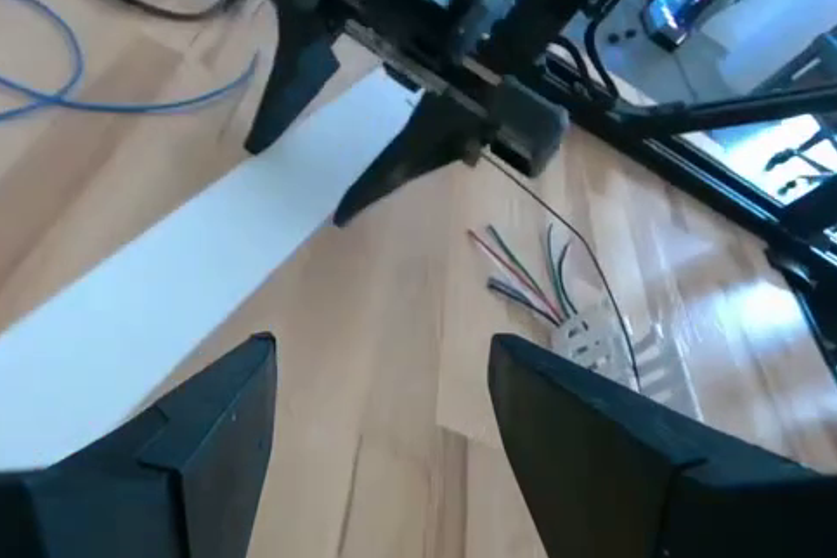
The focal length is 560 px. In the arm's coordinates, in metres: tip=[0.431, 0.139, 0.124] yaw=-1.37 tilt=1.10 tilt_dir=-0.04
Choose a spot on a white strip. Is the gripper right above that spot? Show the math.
White strip: at (54, 382)
Going straight down, the gripper lands at: (223, 527)
Offset right in the picture ~ -0.068 m
Offset up in the picture ~ 0.039 m
Picture right, in the arm's axes = (cos(yaw), sin(yaw)) = (cos(-1.37), sin(-1.37)) = (0.199, -0.980)
Picture up, in the arm's axes = (-sin(yaw), cos(yaw)) = (0.980, 0.199)
Move = offset right * picture right + offset up * picture up = -0.068 * (0.199, -0.980) + 0.039 * (0.980, 0.199) = (0.025, 0.074) m
Target = tip + move = (0.431, 0.139) + (0.025, 0.074) = (0.456, 0.213) m
Distance to move = sqrt(0.025**2 + 0.074**2) = 0.078 m
Lined up (within 0.02 m)? 0.078 >= 0.02, so no
